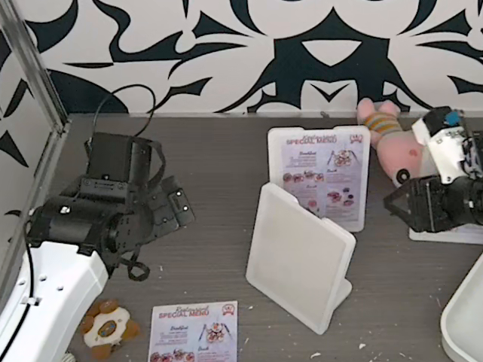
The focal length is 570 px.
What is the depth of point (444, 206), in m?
0.68
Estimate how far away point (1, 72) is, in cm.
106.4
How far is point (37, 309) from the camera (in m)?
0.47
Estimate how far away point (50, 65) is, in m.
1.16
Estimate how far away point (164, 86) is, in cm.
120.5
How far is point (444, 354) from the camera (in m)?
0.89
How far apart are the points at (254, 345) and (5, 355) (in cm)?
50.9
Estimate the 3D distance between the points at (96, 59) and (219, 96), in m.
0.27
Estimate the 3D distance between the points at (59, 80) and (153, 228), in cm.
64.4
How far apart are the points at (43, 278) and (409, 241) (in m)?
0.68
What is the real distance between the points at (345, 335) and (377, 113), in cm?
45.7
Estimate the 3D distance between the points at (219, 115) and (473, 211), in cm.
73.8
